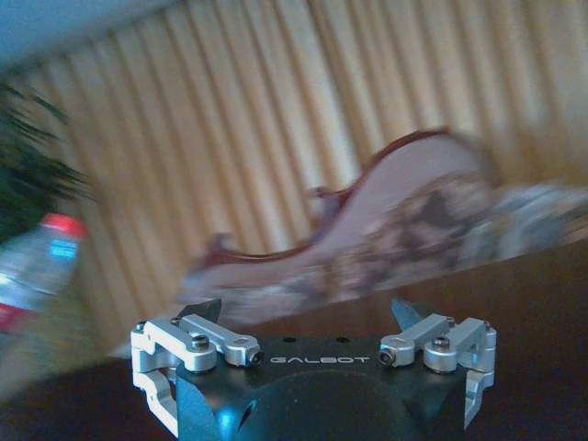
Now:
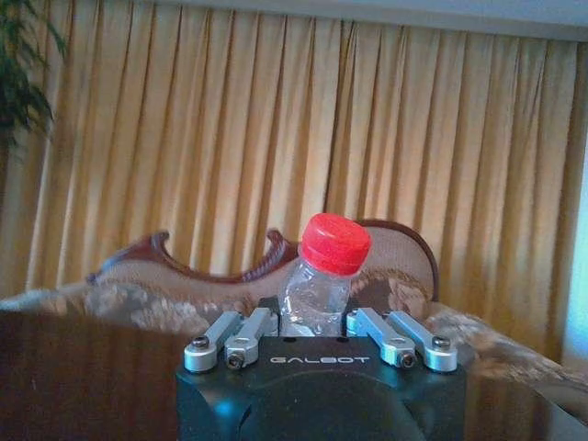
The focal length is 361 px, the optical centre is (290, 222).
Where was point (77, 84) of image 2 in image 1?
[85, 140]
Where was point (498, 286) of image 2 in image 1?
[556, 143]
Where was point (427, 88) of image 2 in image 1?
out of view
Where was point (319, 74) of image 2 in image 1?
[290, 20]
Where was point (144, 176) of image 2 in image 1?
[180, 193]
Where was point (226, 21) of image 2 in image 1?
[181, 12]
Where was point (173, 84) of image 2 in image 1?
[163, 98]
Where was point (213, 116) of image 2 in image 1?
[212, 109]
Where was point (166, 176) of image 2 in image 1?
[198, 184]
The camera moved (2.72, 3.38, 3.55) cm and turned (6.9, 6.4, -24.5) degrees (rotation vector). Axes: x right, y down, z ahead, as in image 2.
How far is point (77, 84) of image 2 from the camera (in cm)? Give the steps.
Match in image 1: (85, 140)
Lens distortion: small
Without the rotation = (85, 140) rotated by (-6.9, -6.4, 24.5) degrees = (84, 92)
Disparity in y = 92 - 84 = 8 px, too small to triangulate
Depth ≈ 236.2 cm
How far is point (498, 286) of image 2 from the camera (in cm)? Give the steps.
Match in image 1: (556, 143)
Lens distortion: small
Without the rotation = (556, 143) rotated by (-6.9, -6.4, 24.5) degrees = (498, 290)
Disparity in y = 290 - 286 = 4 px, too small to triangulate
Depth ≈ 222.9 cm
